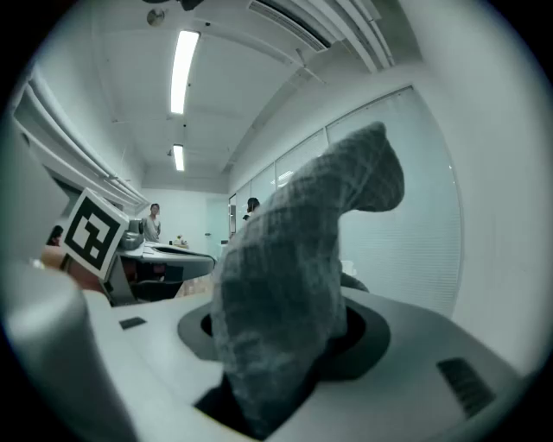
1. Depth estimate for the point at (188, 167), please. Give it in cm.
around 386.1cm
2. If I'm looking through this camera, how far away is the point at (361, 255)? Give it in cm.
around 106.5cm
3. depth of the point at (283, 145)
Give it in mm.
around 2053mm
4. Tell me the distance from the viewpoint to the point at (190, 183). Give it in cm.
around 391.5cm
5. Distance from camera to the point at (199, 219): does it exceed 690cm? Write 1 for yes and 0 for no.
0
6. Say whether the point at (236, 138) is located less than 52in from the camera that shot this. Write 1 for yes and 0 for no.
0
